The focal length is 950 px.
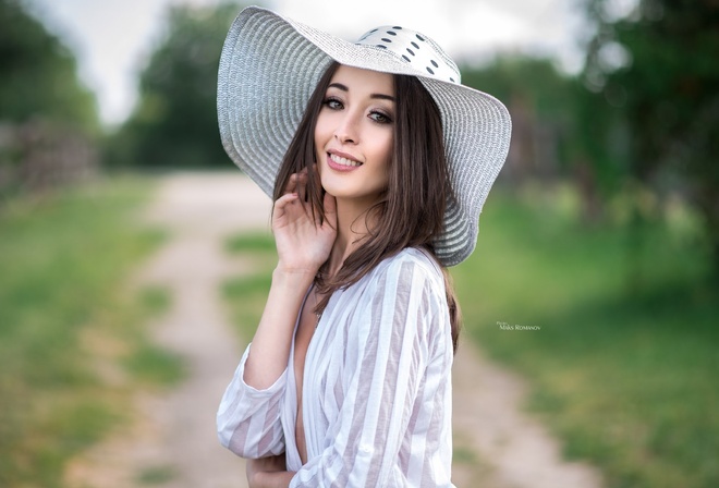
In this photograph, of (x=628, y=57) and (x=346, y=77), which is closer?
(x=346, y=77)

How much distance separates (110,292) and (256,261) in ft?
8.40

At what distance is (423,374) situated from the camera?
1849 mm

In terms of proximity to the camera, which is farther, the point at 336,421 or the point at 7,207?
the point at 7,207

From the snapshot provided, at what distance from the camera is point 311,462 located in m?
1.87

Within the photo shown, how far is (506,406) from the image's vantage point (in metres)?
6.16

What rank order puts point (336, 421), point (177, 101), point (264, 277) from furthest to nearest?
point (177, 101)
point (264, 277)
point (336, 421)

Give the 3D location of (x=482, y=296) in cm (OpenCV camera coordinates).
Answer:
(123, 53, 954)

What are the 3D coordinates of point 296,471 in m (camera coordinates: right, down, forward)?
(-0.14, 0.50, 2.10)

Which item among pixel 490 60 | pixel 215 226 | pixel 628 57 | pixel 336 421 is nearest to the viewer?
pixel 336 421

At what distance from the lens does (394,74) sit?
204cm

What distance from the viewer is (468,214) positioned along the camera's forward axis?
2.09 meters

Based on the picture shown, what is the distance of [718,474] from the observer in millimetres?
4707

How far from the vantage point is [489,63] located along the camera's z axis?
2306cm

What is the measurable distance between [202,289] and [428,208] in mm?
8365

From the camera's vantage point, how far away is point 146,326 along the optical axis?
27.6 ft

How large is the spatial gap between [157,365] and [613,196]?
12.5 ft

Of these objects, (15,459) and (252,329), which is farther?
(252,329)

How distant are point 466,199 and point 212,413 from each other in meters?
4.34

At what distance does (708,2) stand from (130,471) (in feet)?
17.7

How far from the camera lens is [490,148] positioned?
2094 mm

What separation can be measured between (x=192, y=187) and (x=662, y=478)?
18.2 meters

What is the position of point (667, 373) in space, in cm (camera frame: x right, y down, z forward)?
(204, 86, 633)
